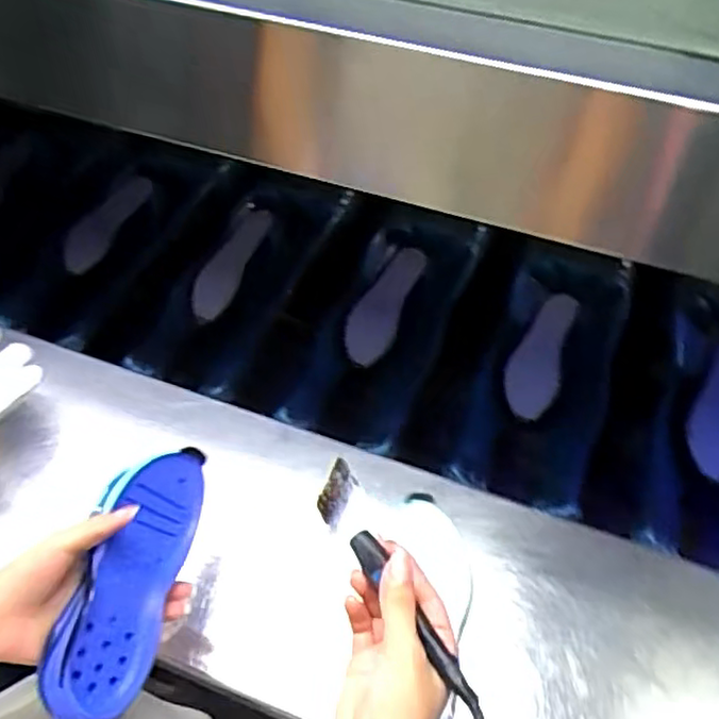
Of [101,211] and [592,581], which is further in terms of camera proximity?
[101,211]

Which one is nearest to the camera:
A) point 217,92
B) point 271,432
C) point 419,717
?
point 419,717

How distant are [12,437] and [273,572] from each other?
30.0 centimetres

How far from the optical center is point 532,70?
328 mm

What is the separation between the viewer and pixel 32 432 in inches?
27.32

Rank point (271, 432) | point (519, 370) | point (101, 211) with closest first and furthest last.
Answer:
point (271, 432), point (519, 370), point (101, 211)

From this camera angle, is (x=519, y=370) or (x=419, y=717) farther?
(x=519, y=370)

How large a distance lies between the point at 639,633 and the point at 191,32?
1.893ft

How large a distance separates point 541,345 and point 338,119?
0.382 meters

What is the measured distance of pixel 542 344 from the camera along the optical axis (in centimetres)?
77.6

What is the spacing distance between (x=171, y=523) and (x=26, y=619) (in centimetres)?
12.0

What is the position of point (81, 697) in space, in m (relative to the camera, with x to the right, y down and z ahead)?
(-0.180, 0.219, 0.457)

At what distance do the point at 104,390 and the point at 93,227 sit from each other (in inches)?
11.27

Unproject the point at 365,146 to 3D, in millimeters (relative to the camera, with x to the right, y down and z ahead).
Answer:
(4, -157, 519)

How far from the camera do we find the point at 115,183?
928 millimetres

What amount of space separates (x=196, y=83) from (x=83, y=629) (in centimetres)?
40.1

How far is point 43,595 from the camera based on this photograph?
1.525ft

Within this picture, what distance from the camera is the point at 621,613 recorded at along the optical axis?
59.0 cm

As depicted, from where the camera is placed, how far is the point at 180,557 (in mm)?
541

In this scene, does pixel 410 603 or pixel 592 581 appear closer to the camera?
pixel 410 603

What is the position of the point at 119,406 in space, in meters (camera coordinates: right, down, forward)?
(-0.244, 0.048, 0.719)

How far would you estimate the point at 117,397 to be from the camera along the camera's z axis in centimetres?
72.7

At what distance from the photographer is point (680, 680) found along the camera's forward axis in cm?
56.0
